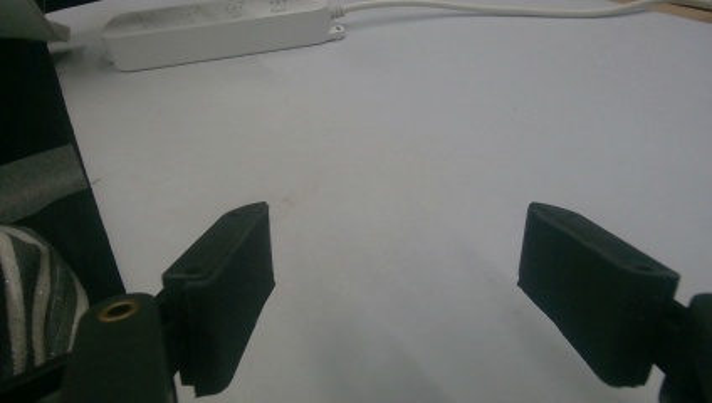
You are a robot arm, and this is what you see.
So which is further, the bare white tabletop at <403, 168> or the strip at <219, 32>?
The farther one is the strip.
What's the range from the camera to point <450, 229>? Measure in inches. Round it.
Roughly 7 in from the viewpoint.
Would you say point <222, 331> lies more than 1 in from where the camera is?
Yep
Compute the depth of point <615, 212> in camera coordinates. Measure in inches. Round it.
Its depth is about 7 in.
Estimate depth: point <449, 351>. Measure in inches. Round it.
The camera is 5 in from point <449, 351>.
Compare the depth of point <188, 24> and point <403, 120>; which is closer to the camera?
Pretty sure it's point <403, 120>.
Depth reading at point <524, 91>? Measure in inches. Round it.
Roughly 11 in.
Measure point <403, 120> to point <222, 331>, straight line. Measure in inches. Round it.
The distance is about 8 in.
